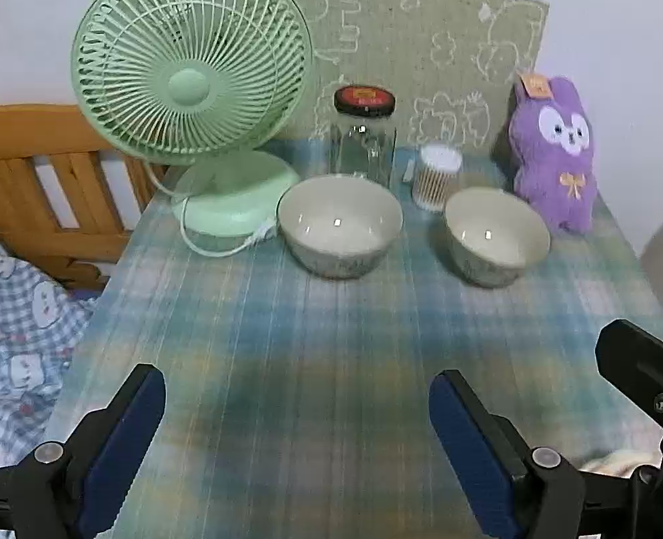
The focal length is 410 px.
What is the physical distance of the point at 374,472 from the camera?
0.978 feet

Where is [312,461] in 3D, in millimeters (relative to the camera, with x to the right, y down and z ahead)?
(-12, 153, 302)

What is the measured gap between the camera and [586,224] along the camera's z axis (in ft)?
1.627

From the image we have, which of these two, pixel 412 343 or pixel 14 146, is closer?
pixel 412 343

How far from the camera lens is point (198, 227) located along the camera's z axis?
1.547ft

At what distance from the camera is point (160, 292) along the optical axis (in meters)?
0.408

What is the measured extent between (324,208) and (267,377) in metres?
0.190

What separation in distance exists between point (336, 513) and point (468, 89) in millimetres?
545

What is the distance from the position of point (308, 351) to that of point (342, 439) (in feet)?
0.300

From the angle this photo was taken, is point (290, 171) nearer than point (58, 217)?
Yes

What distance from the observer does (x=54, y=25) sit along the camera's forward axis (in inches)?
16.61

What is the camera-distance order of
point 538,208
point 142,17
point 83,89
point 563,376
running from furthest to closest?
point 538,208 > point 563,376 > point 83,89 > point 142,17

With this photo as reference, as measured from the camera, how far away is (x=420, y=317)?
40.6 cm

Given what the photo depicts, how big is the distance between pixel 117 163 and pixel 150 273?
0.310 metres

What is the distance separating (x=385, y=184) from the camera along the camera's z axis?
0.507m

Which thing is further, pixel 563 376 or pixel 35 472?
pixel 563 376

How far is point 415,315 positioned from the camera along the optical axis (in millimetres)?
407

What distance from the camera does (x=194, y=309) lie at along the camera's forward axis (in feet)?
1.301

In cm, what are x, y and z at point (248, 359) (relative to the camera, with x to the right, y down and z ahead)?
(-7.5, 8.3, 36.3)

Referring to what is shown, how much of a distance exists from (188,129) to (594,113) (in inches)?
23.68

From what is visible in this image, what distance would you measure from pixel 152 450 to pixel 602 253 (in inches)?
23.18

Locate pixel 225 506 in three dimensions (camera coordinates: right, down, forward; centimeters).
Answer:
(-7.8, 18.3, 27.0)

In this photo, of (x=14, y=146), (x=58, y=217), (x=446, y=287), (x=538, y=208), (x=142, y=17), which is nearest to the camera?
(x=142, y=17)
